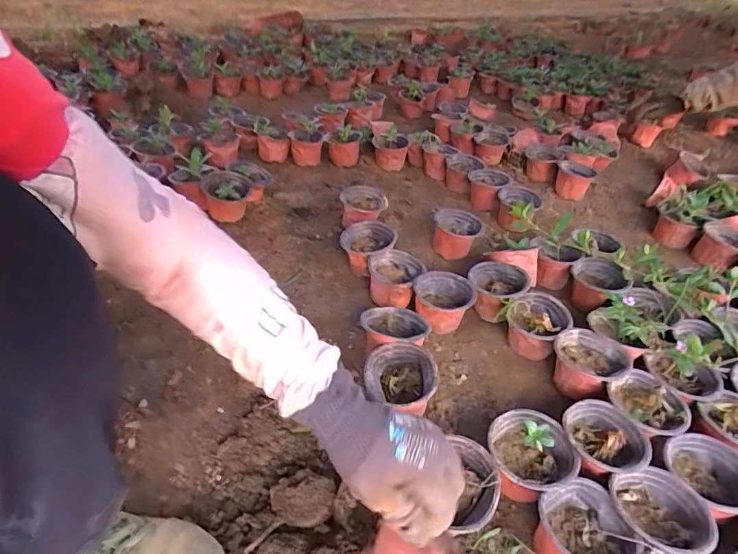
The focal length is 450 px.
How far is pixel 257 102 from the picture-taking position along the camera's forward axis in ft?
5.43

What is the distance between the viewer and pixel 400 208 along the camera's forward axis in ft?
3.56

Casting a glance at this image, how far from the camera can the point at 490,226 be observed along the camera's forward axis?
1.05 meters

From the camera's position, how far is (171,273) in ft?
1.11

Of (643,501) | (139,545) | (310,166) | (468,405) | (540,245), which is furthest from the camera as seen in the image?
(310,166)

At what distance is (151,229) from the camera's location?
30.5 cm

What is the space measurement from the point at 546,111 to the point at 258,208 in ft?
4.04

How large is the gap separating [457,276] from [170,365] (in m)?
0.47

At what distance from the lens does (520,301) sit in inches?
28.13

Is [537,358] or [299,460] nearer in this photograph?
[299,460]

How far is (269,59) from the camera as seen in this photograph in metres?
1.88

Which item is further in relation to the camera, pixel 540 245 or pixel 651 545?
pixel 540 245

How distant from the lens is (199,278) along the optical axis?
346 mm

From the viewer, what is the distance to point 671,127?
1.69 m

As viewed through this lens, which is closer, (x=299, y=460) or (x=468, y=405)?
(x=299, y=460)

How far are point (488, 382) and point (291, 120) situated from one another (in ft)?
2.99

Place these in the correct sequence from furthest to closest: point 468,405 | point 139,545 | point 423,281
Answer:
point 423,281
point 468,405
point 139,545

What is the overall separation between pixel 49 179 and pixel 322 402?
0.737 ft

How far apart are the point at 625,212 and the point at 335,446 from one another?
42.99 inches

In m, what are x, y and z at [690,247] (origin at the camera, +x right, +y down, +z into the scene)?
(0.715, -0.066, 1.002)

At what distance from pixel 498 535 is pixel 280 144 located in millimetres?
1007

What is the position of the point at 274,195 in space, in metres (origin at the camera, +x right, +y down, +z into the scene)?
(-0.226, -0.194, 1.074)

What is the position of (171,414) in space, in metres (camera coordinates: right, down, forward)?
(-0.260, 0.181, 0.593)
